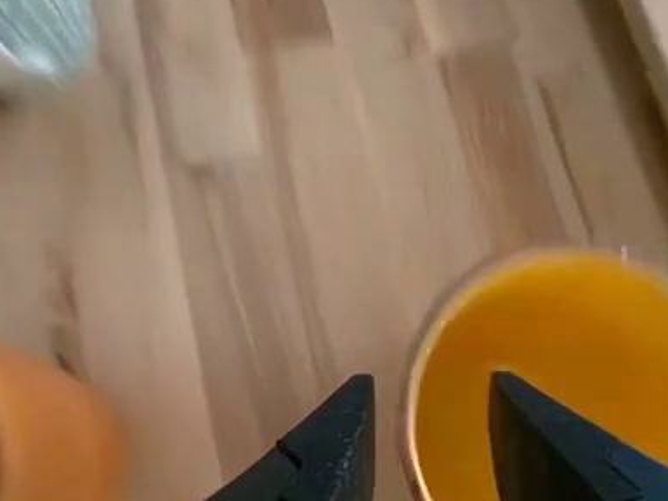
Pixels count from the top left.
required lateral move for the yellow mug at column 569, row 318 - right
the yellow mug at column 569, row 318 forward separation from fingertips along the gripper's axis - 4.6 cm
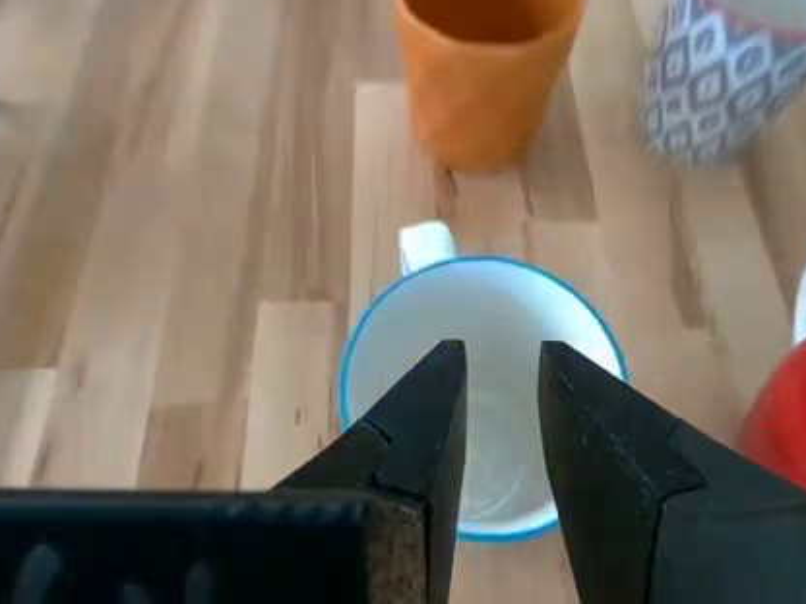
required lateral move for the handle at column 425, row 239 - left
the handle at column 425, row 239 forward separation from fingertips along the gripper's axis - 11.6 cm
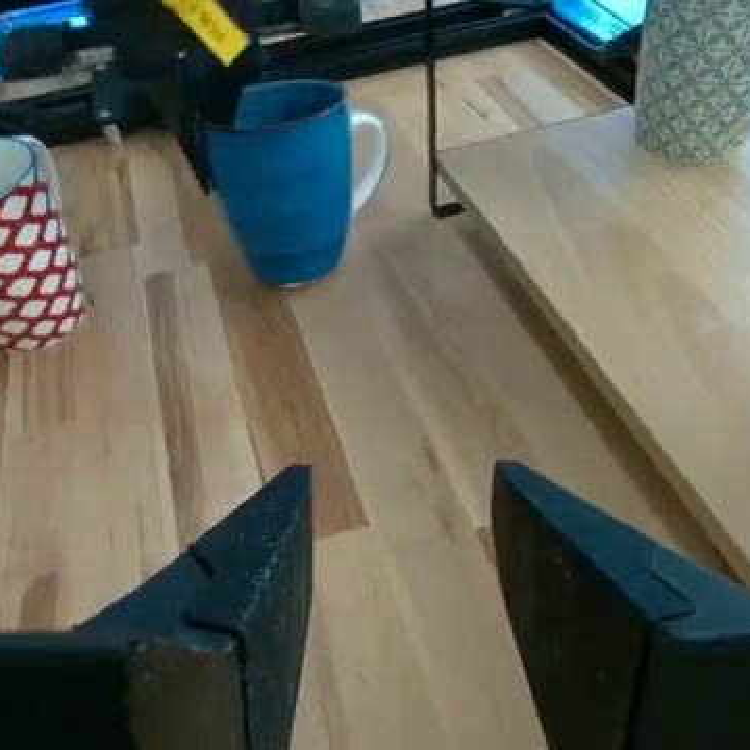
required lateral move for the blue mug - left
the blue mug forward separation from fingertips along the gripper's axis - 28.4 cm
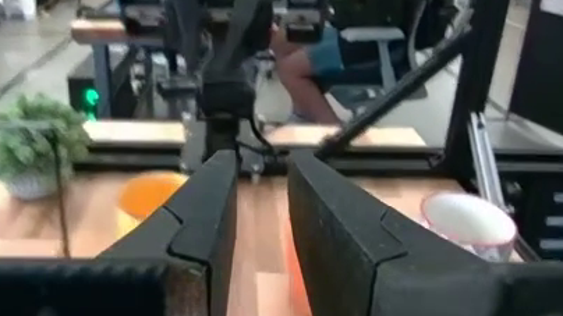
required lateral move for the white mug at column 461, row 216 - right
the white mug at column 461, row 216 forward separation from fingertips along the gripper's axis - 27.8 cm
